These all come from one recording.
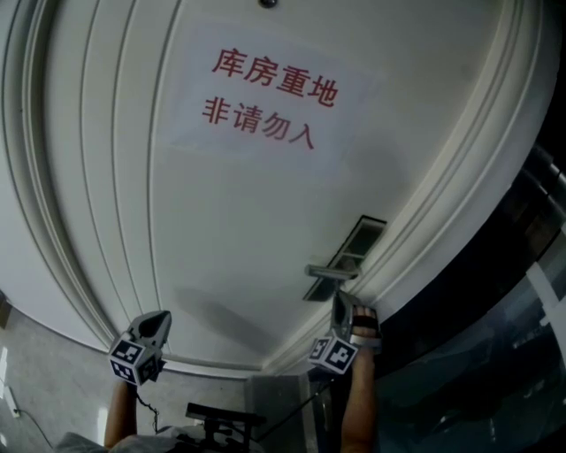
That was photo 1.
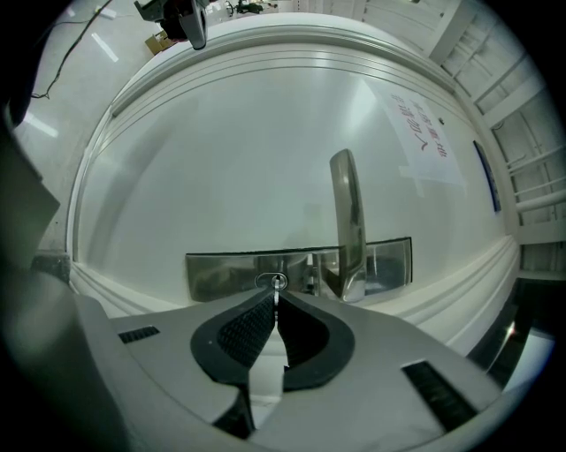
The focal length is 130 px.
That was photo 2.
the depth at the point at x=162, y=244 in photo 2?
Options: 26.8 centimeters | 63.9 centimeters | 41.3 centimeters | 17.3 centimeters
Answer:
17.3 centimeters
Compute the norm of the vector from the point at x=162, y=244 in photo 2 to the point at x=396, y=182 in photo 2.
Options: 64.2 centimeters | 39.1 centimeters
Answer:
39.1 centimeters
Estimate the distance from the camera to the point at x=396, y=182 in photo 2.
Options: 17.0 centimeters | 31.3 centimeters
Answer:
17.0 centimeters
